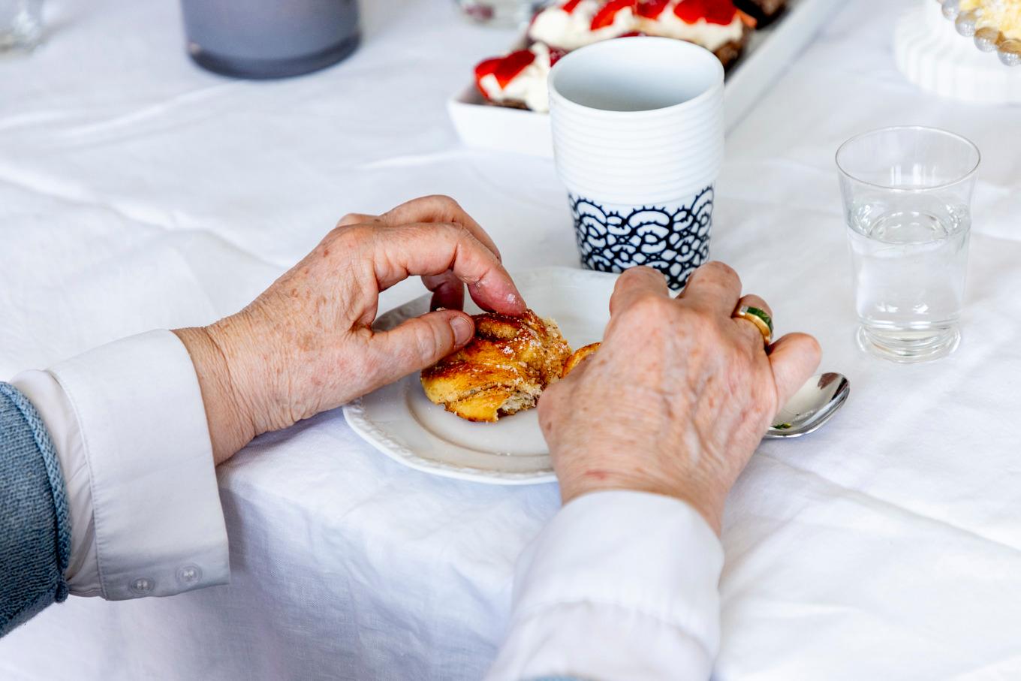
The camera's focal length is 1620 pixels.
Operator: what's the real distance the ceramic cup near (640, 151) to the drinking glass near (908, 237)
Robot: In the real scene, the ceramic cup near (640, 151) and the drinking glass near (908, 237) are separated by 5.1 inches, point to point.
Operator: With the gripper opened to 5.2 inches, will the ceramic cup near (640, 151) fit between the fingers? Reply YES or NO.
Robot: YES
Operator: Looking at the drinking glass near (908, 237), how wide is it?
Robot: The estimated width of the drinking glass near (908, 237) is 2.1 inches.
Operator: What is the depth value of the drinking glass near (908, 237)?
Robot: The z-distance from the camera to the drinking glass near (908, 237) is 29.4 inches.
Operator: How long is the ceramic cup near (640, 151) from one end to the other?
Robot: Tip to tip, the ceramic cup near (640, 151) measures about 4.8 inches.
